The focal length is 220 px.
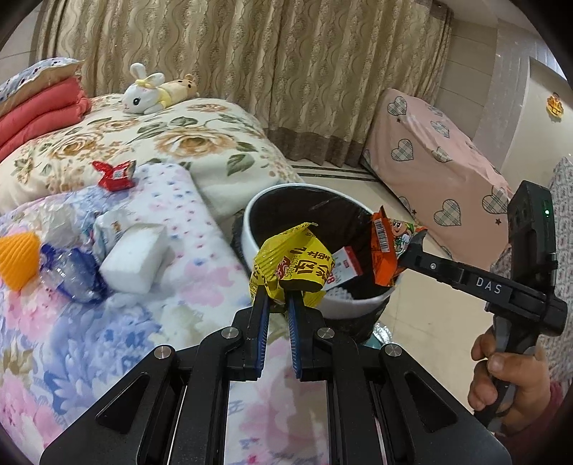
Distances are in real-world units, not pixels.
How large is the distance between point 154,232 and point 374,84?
6.239ft

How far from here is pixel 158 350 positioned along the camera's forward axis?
0.209ft

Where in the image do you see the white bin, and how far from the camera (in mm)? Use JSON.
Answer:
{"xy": [250, 229], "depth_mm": 229}

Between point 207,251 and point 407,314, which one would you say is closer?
point 207,251

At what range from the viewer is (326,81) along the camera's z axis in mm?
1318

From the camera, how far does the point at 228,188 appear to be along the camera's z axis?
43.0 cm

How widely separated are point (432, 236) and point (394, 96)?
1151 mm

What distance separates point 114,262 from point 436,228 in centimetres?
164.2

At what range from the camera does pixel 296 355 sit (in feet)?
0.23

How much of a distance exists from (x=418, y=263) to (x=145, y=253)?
23.9 centimetres

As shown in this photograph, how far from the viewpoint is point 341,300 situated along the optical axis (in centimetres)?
17.5

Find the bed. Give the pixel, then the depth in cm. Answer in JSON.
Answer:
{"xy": [107, 322], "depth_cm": 14.8}

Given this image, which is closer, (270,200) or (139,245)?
(139,245)

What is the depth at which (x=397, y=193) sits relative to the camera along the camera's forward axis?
58.71 inches

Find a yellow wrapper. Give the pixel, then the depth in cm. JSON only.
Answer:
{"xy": [292, 263], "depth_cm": 10.9}

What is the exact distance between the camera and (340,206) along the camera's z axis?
32.8 centimetres

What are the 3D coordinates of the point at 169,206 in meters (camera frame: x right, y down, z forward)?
(-0.148, -0.040, 0.283)

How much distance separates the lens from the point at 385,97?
140.3cm

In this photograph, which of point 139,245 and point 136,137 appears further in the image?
point 136,137

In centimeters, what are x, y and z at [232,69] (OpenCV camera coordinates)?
(-27.1, -103.5, 108.1)
